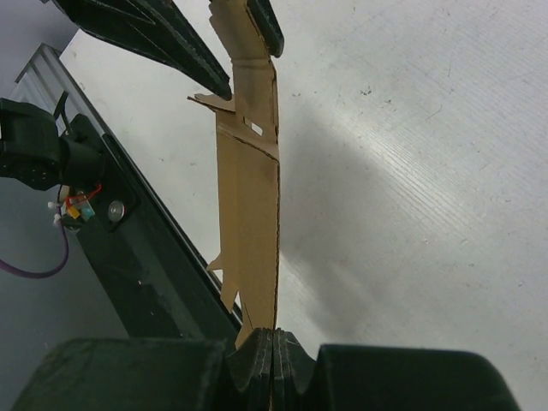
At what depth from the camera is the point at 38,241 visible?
1.738 ft

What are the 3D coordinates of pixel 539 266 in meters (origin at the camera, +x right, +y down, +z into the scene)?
(0.219, 0.051, 0.272)

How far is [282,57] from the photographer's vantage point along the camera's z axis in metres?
0.39

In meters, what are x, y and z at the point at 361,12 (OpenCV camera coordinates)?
(0.095, -0.203, 0.353)

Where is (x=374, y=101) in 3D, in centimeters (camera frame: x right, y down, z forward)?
(10.3, -10.4, 33.9)

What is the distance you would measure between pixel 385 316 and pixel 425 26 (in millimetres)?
283

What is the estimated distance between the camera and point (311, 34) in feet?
1.23

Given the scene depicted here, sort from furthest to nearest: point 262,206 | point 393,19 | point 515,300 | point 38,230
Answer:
point 38,230
point 393,19
point 515,300
point 262,206

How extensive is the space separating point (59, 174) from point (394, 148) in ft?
1.30

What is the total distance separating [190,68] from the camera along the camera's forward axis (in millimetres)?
136

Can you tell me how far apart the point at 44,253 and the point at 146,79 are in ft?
1.03

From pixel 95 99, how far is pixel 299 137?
0.34 meters

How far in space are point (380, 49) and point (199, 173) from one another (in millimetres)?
246

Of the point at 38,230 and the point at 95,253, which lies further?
the point at 38,230

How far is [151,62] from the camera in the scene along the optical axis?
46.5 centimetres

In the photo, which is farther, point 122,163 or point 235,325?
point 122,163

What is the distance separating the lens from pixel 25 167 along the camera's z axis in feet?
1.24

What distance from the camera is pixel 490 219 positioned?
28.9cm

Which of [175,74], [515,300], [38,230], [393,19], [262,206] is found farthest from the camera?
[38,230]

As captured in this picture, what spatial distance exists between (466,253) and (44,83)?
66.3 cm

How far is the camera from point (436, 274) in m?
0.30

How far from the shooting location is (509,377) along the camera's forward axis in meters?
0.27

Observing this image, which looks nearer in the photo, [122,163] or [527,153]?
[527,153]
